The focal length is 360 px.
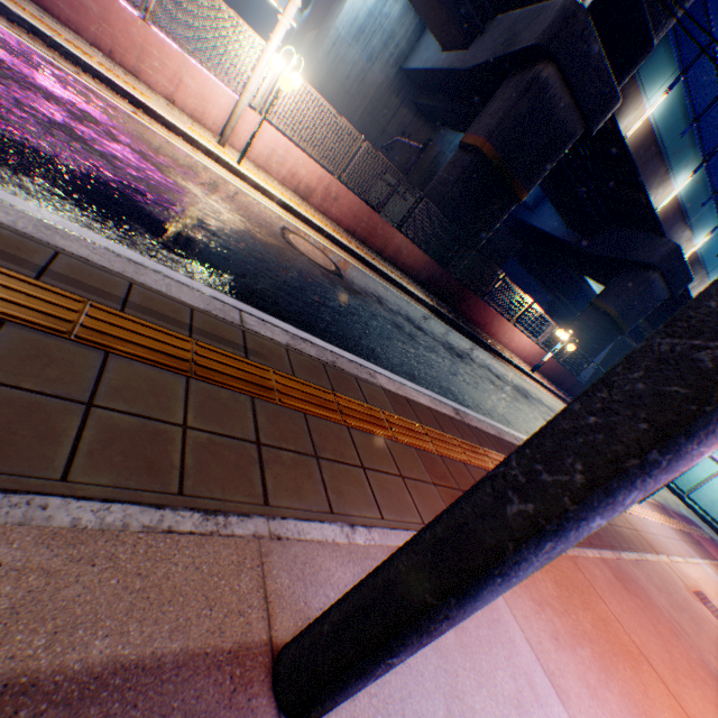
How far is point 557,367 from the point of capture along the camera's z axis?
1922 centimetres

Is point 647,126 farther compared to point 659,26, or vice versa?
point 647,126

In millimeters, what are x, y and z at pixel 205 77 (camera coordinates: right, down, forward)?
(-3384, -6211, 7934)

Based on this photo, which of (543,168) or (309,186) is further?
(543,168)

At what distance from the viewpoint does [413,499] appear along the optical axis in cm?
222

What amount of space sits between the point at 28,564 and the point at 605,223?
27.7 metres

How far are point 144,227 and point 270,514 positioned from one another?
2931mm

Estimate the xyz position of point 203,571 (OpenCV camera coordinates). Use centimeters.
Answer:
(-49, 68, 114)

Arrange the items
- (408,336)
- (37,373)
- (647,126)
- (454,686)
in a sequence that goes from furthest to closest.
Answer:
1. (647,126)
2. (408,336)
3. (454,686)
4. (37,373)

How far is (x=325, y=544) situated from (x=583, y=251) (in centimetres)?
2636

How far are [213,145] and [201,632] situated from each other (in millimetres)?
8895

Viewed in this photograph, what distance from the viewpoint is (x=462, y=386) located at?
21.0 feet

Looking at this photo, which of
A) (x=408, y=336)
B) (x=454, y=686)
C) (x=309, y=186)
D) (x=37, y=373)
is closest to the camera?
(x=37, y=373)

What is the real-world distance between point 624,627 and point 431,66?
20054 millimetres

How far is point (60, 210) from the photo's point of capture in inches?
100

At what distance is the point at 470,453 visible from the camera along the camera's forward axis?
11.2ft

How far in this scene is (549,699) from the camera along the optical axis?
1.67m

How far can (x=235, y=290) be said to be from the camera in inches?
134

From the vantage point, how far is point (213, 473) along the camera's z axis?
1.44m

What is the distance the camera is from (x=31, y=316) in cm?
145

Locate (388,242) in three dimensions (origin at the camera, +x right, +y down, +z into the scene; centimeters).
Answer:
(97, -379, 1173)

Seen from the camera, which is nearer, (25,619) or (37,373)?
(25,619)

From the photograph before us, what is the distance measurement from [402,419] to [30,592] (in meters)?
2.44
